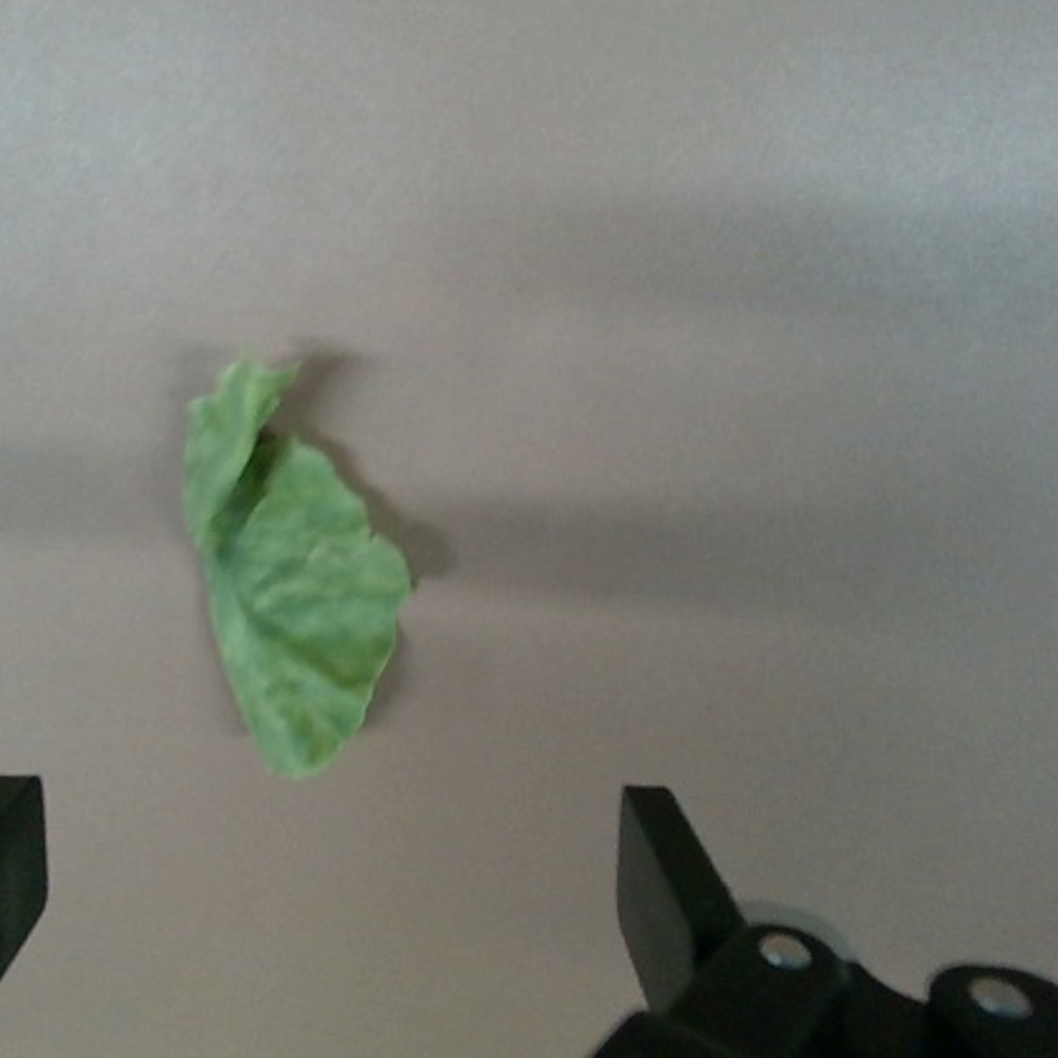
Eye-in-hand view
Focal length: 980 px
Need the leaf at pixel [306, 585]'s length. (Unit: mm) Format: JSON
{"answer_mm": 123}

What distance is the leaf at pixel [306, 585] from the camera at, in mm? Format: JSON
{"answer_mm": 313}

